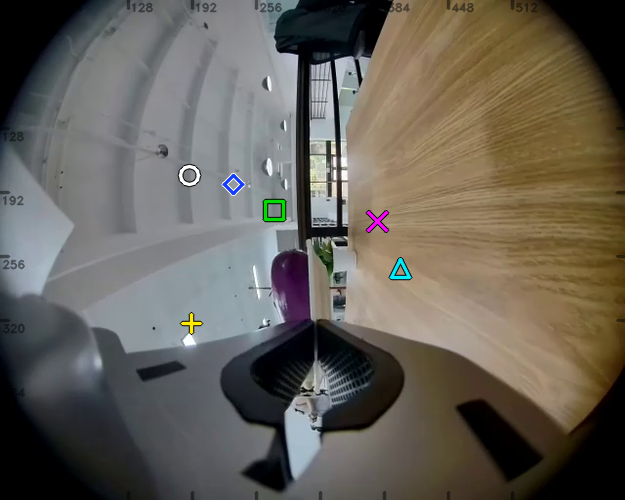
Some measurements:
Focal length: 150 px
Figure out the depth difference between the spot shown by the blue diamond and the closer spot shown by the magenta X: roughly 3.82 m
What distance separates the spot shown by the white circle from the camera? roughly 2.37 m
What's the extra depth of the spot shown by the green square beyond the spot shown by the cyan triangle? roughly 5.84 m
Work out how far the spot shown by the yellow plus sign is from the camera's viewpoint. roughly 2.32 m
